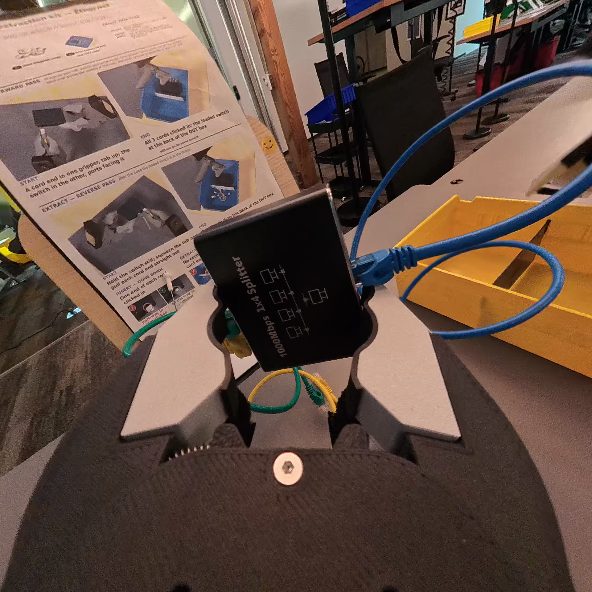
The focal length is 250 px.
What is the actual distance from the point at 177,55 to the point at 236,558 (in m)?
0.47

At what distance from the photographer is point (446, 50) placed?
12.925 feet

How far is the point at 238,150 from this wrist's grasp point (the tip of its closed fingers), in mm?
287

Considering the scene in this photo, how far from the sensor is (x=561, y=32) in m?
3.74

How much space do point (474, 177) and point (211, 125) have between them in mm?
791

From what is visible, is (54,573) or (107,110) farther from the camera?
(107,110)

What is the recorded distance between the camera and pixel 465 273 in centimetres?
45.8

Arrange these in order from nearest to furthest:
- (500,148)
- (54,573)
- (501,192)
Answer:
1. (54,573)
2. (501,192)
3. (500,148)

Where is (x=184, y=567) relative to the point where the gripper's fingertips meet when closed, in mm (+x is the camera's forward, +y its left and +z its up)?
(-114, 17, -57)

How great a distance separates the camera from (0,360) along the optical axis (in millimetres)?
2340

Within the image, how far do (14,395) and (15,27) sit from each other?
259.1 cm

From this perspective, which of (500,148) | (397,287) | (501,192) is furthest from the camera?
(500,148)

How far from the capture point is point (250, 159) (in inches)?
14.13

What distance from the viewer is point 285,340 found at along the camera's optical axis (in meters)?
0.13

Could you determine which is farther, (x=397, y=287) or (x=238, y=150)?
(x=397, y=287)

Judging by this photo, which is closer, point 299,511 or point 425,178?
point 299,511

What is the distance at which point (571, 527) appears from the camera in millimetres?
219

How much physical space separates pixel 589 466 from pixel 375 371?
1.121ft

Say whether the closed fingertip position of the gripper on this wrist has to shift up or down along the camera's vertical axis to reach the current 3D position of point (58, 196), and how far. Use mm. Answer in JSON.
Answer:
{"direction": "up", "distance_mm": 96}

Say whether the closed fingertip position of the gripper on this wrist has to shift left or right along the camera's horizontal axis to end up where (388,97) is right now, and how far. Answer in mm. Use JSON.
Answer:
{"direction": "right", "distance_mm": 312}

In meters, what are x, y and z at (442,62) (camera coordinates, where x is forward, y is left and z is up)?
(3.466, -2.046, 3.255)

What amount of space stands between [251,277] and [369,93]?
0.96 metres

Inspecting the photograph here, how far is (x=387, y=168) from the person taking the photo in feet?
2.82

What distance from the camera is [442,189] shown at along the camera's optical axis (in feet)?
2.32

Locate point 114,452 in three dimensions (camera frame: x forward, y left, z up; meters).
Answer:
(0.057, 0.041, -0.036)

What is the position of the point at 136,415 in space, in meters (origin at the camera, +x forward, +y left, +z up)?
(0.064, 0.041, -0.031)

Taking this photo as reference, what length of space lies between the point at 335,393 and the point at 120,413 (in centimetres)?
34.2
